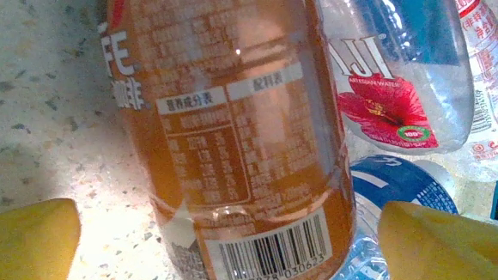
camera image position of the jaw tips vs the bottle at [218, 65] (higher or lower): lower
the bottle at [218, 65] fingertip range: 48 millimetres
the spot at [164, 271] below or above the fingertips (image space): below
